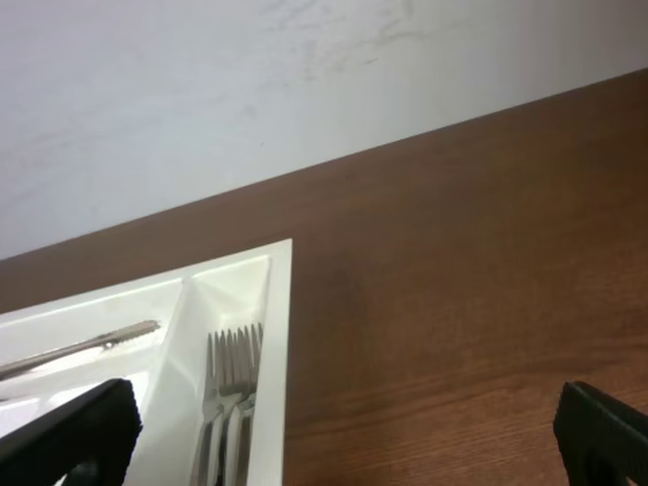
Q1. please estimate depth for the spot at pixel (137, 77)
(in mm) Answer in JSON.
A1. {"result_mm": 549}

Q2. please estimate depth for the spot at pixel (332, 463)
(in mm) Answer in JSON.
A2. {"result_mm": 261}

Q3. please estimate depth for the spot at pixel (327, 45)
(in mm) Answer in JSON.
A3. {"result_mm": 540}

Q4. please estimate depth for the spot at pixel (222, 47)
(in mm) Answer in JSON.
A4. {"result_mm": 536}

